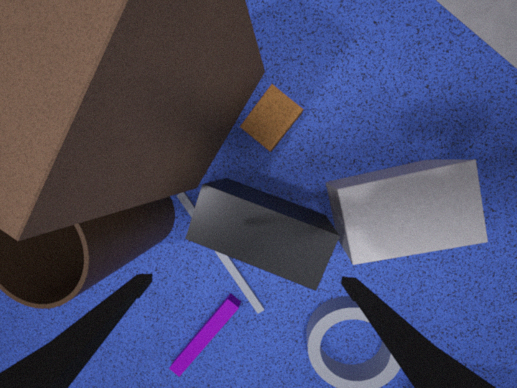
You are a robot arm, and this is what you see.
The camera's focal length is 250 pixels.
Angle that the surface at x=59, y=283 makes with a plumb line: 0°
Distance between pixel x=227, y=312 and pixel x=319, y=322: 4.3 in
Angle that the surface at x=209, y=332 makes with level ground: 0°
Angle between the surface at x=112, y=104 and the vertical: 0°
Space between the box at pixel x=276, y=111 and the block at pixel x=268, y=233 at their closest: 1.8 in
